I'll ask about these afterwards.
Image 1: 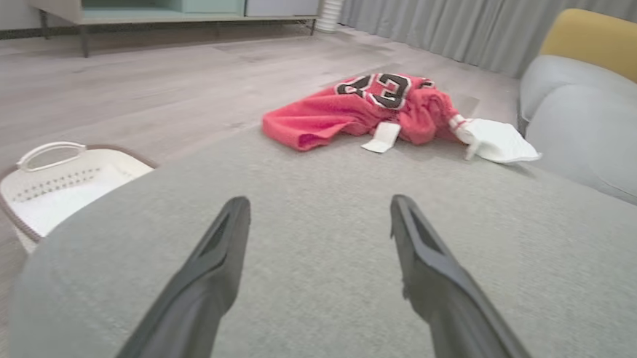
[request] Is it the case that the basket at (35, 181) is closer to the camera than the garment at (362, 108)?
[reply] Nope.
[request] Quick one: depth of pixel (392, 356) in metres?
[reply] It's about 0.202 metres away.
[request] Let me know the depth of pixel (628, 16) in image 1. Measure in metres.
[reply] Its depth is about 2.793 metres.
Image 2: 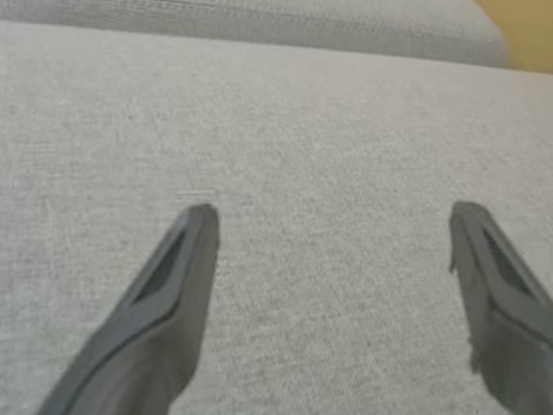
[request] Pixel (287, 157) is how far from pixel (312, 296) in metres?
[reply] Roughly 0.074 metres.
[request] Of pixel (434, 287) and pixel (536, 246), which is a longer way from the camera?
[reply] Probably pixel (536, 246).
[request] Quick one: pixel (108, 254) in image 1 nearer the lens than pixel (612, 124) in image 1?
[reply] Yep.
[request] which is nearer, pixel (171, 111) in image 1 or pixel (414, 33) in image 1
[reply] Pixel (171, 111) in image 1 is closer.
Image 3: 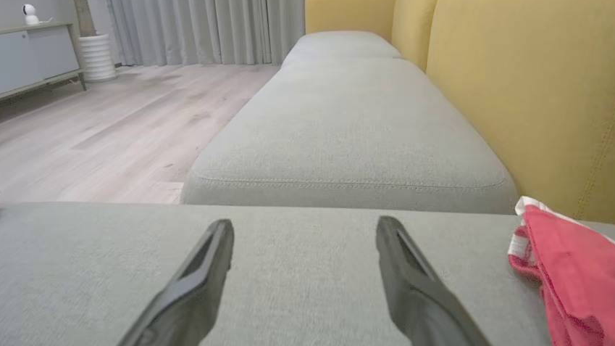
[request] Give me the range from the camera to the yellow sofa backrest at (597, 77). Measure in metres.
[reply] Approximately 0.460 metres.
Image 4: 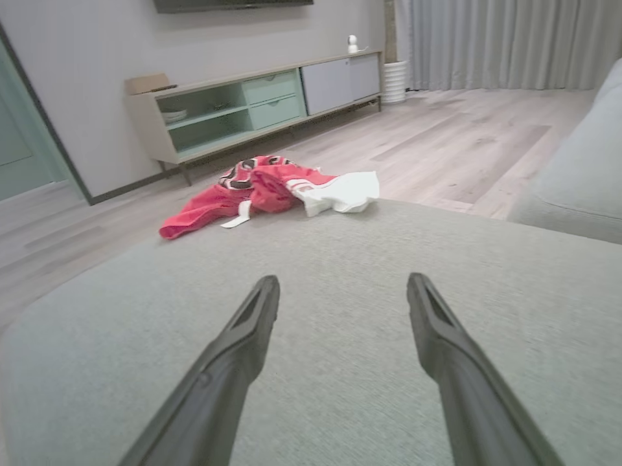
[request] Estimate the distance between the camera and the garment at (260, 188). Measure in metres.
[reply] The garment at (260, 188) sits about 0.456 metres away.
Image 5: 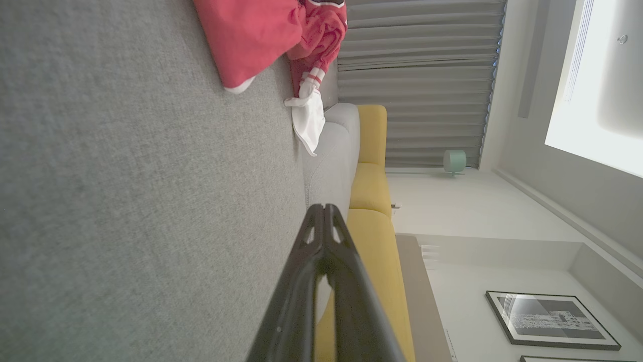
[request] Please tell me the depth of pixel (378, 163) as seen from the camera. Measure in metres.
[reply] Somewhere near 2.890 metres.
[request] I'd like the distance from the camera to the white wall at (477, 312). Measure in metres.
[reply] About 1.617 metres from the camera.
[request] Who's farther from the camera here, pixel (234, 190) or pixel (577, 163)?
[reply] Pixel (577, 163), by depth.
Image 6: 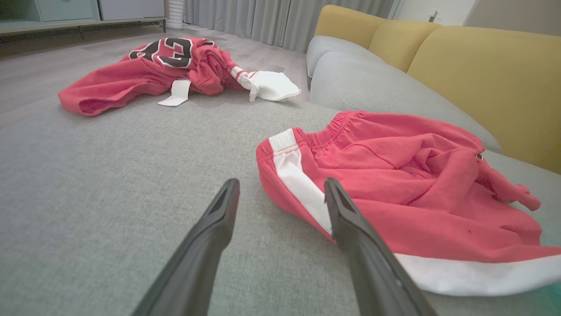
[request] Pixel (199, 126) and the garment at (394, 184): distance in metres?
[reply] Somewhere around 0.218 metres.
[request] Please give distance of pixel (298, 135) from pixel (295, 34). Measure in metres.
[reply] 3.657 metres
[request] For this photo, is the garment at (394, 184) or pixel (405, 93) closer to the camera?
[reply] The garment at (394, 184) is the nearer one.
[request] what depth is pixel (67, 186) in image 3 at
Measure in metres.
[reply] It's roughly 1.307 metres from the lens.
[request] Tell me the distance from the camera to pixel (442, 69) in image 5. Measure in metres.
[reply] 3.195 metres or so.
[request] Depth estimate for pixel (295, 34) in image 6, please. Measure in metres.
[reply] I'd estimate 3.228 metres.
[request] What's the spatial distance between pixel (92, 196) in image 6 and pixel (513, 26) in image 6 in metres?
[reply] My estimate is 1.832 metres.
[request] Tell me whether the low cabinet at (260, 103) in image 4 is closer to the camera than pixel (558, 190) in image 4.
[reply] Nope.
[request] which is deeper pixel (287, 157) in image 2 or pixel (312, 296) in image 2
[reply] The more distant is pixel (287, 157) in image 2.
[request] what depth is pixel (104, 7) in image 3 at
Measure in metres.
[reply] It's 3.509 metres away.
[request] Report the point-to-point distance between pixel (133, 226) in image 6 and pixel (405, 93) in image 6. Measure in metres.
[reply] Best guess: 0.817 metres.
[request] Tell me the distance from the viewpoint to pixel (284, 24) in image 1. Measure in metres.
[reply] It's 3.208 metres away.
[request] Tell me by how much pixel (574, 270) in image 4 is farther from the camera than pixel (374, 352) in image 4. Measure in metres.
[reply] Just about 0.034 metres.
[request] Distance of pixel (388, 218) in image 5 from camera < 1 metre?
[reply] Nope.
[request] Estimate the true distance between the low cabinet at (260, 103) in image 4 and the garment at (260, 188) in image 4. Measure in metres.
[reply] roughly 1.859 metres
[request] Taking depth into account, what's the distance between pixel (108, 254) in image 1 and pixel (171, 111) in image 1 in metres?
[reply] They're about 1.124 metres apart.
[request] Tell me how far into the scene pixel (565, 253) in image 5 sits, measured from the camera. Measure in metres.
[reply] Depth: 1.865 metres.
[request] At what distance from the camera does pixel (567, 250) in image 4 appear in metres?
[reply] About 0.285 metres from the camera.
